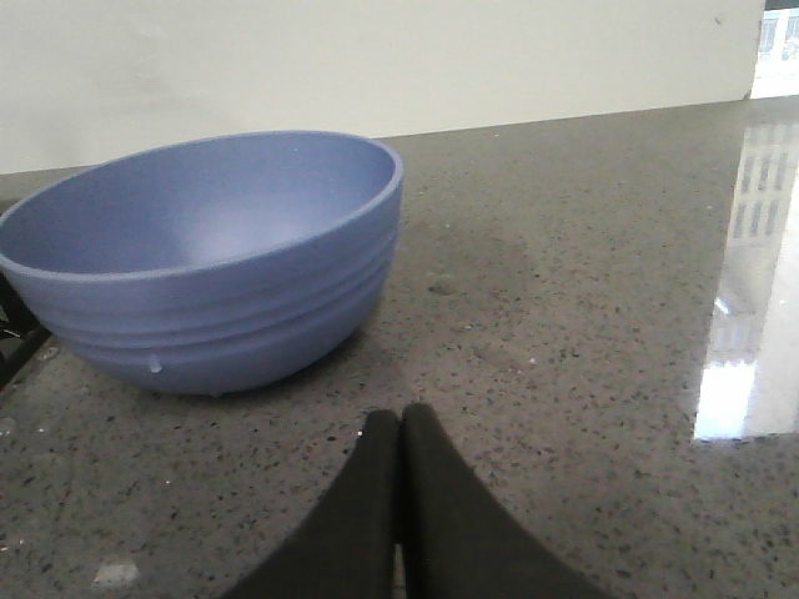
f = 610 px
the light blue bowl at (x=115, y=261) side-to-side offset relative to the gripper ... Left 0.13 m.
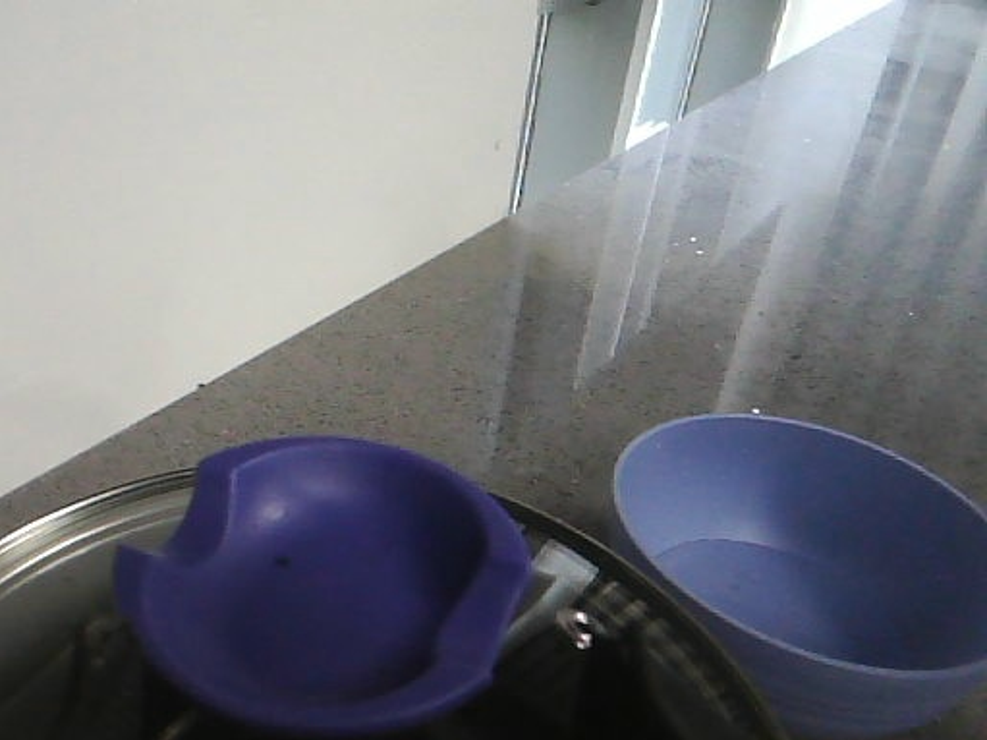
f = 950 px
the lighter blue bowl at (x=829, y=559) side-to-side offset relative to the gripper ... Right 0.20 m.
